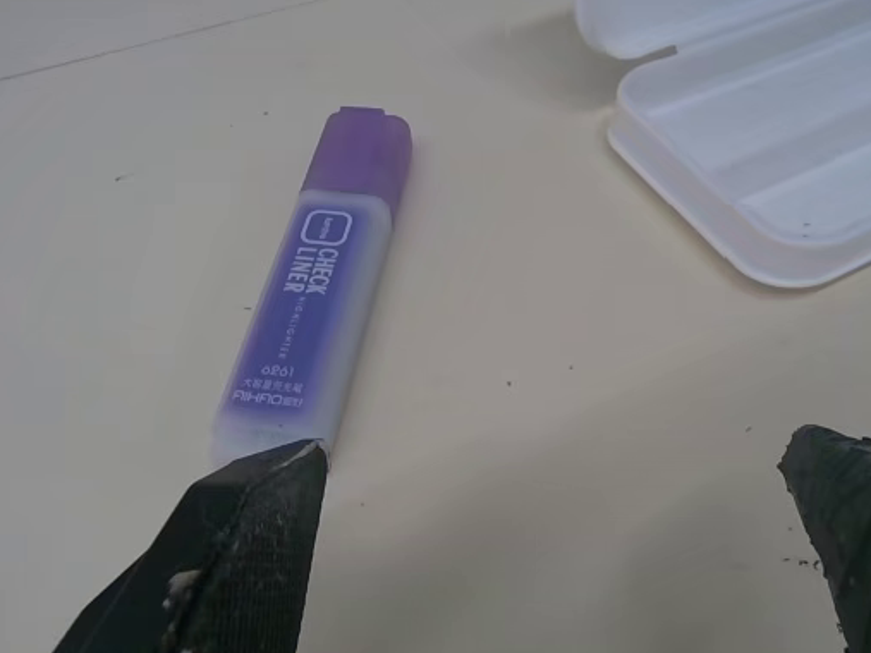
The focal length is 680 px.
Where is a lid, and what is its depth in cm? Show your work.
Position in the image: (365, 146)
Edges: (320, 142), (408, 170)
Apparent size = √((408 − 320)² + (170 − 142)²) = 92 px
True size ≈ 2.6 cm
Depth = focal length × true size ÷ apparent size = 680 × 2.6 ÷ 92 = 19.2 cm
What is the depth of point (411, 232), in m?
0.20
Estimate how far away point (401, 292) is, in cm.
18.4
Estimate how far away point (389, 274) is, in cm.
18.7
